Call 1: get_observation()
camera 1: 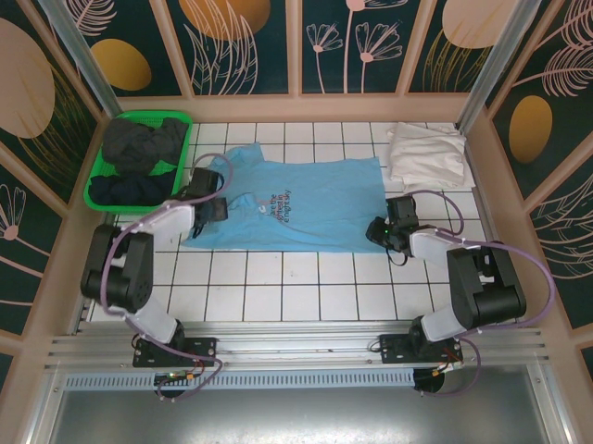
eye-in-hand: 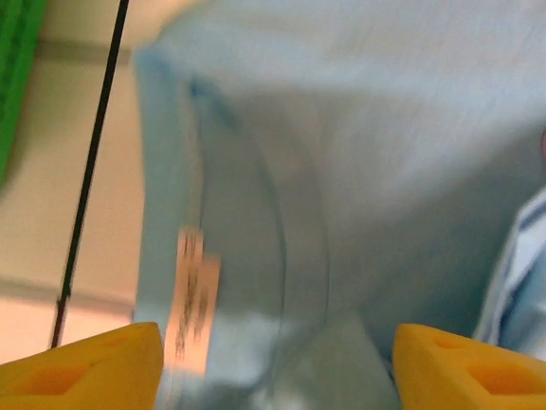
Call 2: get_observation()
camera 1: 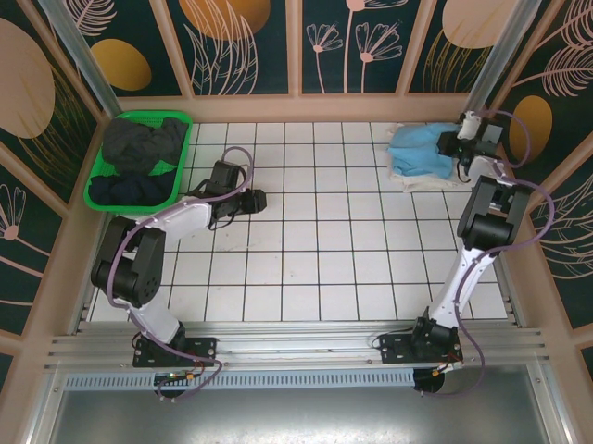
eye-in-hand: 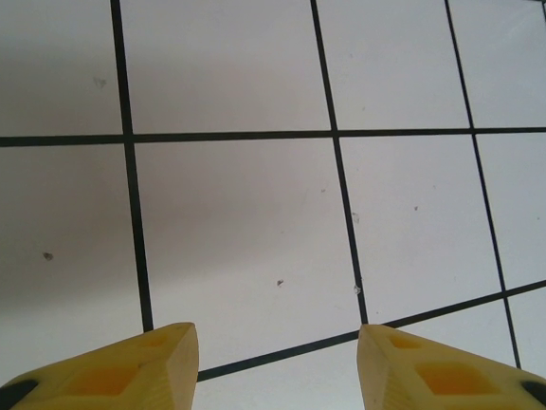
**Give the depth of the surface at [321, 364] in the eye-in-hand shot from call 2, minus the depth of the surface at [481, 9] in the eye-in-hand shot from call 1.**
2.6 cm

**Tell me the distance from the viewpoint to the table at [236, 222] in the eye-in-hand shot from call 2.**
Around 16.6 cm

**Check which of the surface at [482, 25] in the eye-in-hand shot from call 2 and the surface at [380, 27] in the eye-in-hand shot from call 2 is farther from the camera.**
The surface at [482, 25] in the eye-in-hand shot from call 2

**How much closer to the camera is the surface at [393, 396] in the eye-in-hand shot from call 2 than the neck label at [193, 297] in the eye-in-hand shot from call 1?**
7.2 cm

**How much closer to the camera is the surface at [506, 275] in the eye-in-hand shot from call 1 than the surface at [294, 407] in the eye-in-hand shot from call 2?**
3.2 cm

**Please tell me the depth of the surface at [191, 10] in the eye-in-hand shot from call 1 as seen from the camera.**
Around 15.4 cm

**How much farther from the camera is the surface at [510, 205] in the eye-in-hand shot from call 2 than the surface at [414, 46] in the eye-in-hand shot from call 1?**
8.8 cm

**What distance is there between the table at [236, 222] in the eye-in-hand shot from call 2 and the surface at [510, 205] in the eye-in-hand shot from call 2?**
Around 17.9 cm

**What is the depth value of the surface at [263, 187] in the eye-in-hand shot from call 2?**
Around 17.3 cm

